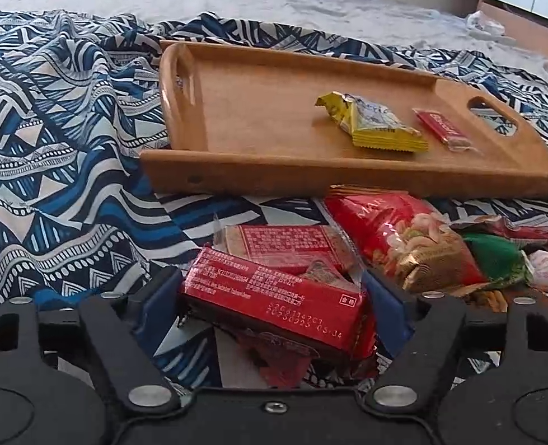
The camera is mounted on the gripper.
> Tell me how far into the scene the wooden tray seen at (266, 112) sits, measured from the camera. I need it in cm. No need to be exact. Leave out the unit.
34
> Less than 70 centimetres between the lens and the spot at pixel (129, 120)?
yes
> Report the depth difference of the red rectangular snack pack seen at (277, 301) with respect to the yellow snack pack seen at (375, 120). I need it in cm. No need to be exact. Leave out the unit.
-18
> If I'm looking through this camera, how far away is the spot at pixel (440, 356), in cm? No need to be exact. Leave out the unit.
7
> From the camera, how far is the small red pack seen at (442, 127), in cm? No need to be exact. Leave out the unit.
36
